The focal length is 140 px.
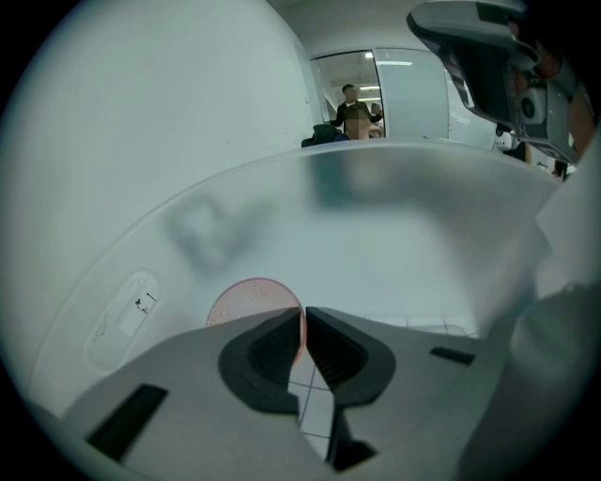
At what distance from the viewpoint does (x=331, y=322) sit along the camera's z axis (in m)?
0.079

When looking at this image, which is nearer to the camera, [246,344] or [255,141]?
[246,344]

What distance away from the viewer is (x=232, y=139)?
0.405m

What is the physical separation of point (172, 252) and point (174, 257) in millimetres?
15

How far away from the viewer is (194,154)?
0.969 ft

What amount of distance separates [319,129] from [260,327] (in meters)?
1.260

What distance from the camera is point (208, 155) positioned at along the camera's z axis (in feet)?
1.103

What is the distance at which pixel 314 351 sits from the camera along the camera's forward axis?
3.56 inches

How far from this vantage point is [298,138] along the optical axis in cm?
91.2

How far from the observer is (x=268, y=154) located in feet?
1.983

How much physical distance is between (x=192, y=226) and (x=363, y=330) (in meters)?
0.395

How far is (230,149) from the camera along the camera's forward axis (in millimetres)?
406

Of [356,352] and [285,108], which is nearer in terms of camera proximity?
[356,352]

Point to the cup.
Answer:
(245, 298)

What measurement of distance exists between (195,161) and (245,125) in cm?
28.4

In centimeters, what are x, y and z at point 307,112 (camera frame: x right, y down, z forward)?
(4.8, -116.6, 105.1)

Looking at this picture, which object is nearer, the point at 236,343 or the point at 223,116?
the point at 236,343

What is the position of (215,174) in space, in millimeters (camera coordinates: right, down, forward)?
(-263, -194, 369)
